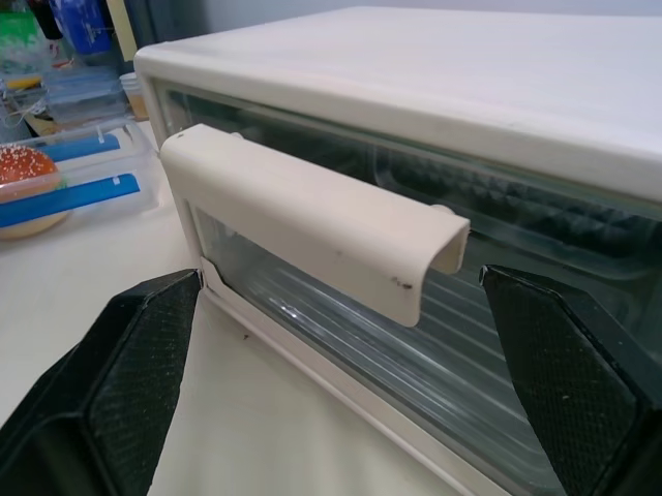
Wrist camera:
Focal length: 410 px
closer to viewer the food container at (78, 176) vs the spot at (539, 171): the spot at (539, 171)
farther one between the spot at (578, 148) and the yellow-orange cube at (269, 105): no yellow-orange cube visible
handle position in the image: (311, 221)
